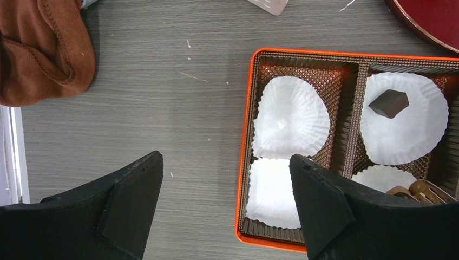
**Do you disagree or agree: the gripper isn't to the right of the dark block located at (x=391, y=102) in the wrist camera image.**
agree

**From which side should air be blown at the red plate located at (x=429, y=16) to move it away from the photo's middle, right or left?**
left

